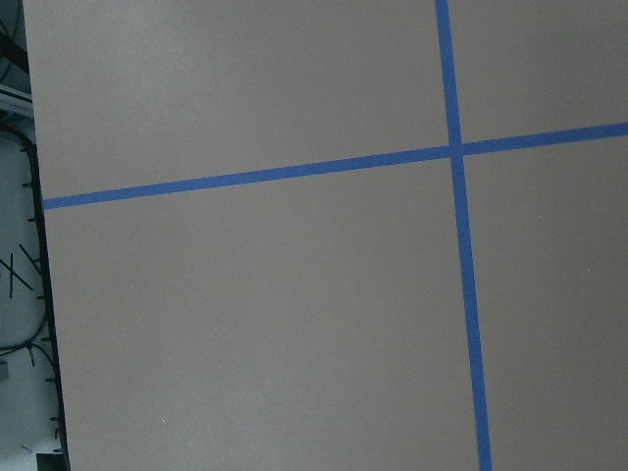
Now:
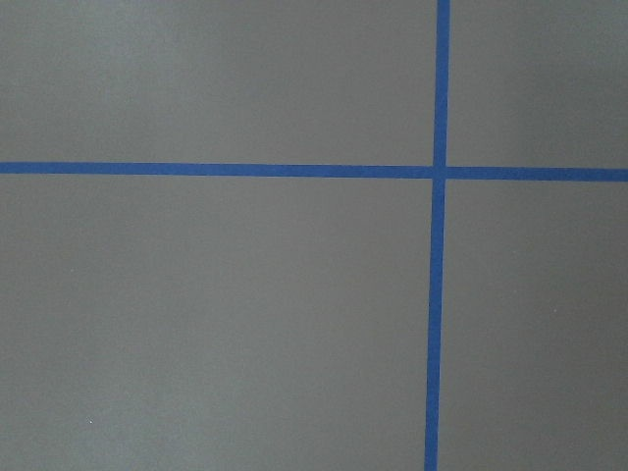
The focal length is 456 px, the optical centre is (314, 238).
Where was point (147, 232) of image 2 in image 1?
[193, 242]
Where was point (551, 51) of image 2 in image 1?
[551, 17]
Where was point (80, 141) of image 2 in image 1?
[125, 169]
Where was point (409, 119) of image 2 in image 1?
[420, 104]
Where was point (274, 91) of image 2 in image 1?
[290, 98]
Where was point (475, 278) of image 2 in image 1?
[504, 247]
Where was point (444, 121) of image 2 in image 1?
[454, 101]
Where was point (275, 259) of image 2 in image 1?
[310, 253]
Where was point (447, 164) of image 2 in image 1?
[463, 141]
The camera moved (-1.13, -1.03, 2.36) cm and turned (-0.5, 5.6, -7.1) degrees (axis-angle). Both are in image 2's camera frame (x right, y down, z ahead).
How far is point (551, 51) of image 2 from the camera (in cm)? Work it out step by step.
In image 1: (551, 17)
Lens distortion: small
Corrected for the turn = (551, 17) rotated by (0.5, -5.6, 7.1) degrees = (522, 50)
Shift in x = 522 - 551 = -29 px
Pixels from centre = 522 - 314 = 208 px
Depth = (focal length * move right - pixels from centre * move ahead) / shift = (456 * (-1.13) - 208 * 2.36) / (-29) = (-515.28 - 490.88) / (-29) = -1006.16 / (-29) = 34.7 cm
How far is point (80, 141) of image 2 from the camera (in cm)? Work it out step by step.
In image 1: (125, 169)
Lens distortion: small
Corrected for the turn = (125, 169) rotated by (0.5, -5.6, 7.1) degrees = (81, 135)
Shift in y = 135 - 141 = -6 px, too small to triangulate
Depth ≈ 38.7 cm
